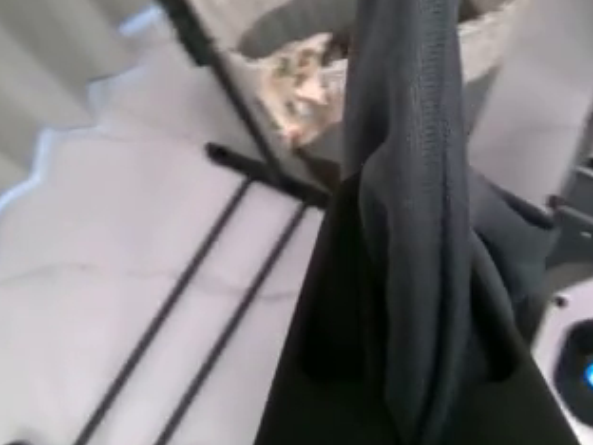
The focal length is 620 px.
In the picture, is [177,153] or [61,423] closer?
[61,423]

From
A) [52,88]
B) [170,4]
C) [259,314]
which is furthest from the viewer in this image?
[52,88]

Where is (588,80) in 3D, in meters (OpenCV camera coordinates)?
(0.609, -0.295, 1.246)

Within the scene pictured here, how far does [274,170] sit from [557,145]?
22.34 inches

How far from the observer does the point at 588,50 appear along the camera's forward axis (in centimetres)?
127.8

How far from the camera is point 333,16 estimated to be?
1.166 m

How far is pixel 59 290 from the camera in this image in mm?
1352

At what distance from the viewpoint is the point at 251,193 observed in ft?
4.365

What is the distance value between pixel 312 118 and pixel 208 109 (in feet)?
2.140

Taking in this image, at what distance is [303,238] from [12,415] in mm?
676

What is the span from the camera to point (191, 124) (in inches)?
56.94

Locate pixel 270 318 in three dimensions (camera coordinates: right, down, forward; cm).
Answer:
(-4.7, 18.7, 121.7)

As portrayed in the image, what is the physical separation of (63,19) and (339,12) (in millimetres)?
626

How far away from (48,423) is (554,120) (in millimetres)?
1174

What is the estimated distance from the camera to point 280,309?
1.216 metres

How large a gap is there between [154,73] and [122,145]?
20.6cm

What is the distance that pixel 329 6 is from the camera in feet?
3.756

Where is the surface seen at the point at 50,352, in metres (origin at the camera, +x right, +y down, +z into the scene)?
(-0.501, 0.267, 1.300)

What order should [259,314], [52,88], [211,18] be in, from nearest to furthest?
1. [211,18]
2. [259,314]
3. [52,88]

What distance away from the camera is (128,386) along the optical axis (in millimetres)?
1227

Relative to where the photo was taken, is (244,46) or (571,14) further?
(571,14)

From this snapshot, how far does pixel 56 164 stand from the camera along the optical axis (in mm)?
1488

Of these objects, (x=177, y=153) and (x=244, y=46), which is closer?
(x=244, y=46)
